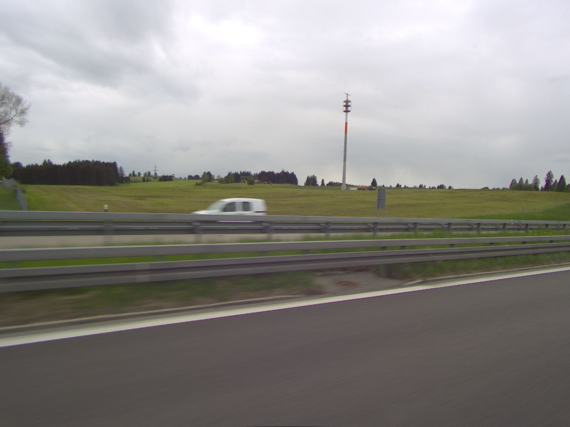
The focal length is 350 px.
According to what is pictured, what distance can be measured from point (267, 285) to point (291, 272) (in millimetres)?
786

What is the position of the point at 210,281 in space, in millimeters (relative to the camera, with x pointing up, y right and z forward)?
(-1164, -1326, 6204)

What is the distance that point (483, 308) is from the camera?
5.98m

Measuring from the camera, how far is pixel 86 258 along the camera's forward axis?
17.8 ft

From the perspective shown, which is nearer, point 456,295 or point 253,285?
point 253,285

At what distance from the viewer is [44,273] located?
16.1 ft

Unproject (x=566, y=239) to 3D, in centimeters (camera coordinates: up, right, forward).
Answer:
(-104, 1157, 1431)

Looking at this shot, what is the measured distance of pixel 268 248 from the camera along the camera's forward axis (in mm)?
6936

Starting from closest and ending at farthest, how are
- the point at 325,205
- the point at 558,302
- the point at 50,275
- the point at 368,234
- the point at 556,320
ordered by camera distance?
the point at 50,275, the point at 556,320, the point at 558,302, the point at 368,234, the point at 325,205

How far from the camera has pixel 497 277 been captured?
9.12 metres

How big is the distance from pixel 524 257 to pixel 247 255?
373 inches

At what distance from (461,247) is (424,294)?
4.15 meters

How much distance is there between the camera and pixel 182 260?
6.53 meters

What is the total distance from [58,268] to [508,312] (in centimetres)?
694

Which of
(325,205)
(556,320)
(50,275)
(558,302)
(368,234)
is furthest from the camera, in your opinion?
(325,205)

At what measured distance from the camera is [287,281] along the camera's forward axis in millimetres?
6757

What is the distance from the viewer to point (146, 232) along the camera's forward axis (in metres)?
8.45

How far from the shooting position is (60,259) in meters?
5.21

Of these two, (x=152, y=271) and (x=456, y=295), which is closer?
(x=152, y=271)

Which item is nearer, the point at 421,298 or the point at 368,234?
the point at 421,298

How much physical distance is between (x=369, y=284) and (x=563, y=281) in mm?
4921

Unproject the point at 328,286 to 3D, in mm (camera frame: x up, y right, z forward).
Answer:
(-1488, 937, 7459)

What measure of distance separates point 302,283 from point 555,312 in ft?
14.0
